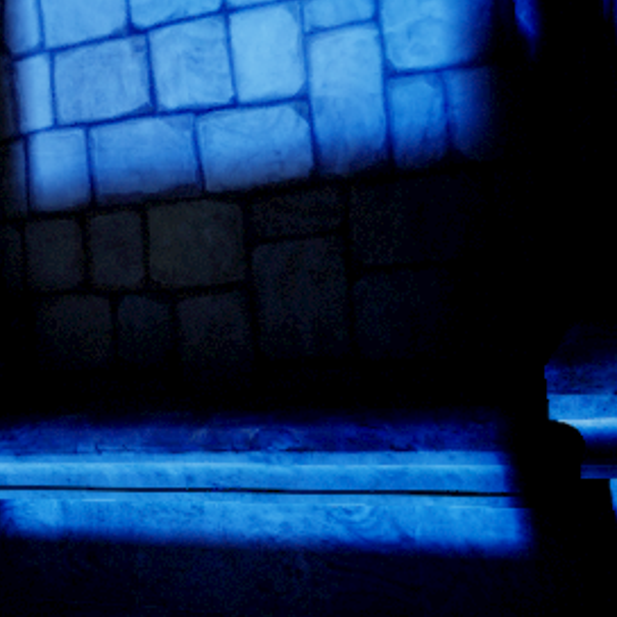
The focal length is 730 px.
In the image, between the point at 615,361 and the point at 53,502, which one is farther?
the point at 53,502

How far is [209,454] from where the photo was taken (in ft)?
8.33

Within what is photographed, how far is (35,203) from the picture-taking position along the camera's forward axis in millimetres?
3172

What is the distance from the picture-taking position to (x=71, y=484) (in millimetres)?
2897

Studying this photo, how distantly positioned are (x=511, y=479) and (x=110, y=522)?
60.3 inches

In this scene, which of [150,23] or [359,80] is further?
[150,23]

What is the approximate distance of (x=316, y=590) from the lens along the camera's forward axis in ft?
8.58

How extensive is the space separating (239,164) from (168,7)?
0.68 m

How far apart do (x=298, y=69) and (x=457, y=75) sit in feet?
1.96

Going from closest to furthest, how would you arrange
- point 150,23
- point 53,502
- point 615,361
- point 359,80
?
point 615,361, point 359,80, point 150,23, point 53,502

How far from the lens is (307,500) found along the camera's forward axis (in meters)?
2.47

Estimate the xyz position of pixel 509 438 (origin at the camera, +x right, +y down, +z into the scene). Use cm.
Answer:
(58, 36, 209)

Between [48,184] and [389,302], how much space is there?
153 cm

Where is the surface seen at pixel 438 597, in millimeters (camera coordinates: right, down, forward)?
(428, 886, 2425)

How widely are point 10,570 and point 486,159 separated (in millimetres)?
2391

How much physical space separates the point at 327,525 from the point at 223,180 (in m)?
1.27

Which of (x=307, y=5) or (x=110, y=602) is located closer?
(x=307, y=5)

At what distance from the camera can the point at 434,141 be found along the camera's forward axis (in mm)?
2396

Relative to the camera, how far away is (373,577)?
2.52 m

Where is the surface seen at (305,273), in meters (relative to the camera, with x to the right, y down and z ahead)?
(0.00, -0.14, 2.68)

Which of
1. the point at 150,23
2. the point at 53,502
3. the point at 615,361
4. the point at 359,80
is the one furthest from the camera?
the point at 53,502

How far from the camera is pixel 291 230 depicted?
268cm

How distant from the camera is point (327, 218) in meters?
2.61
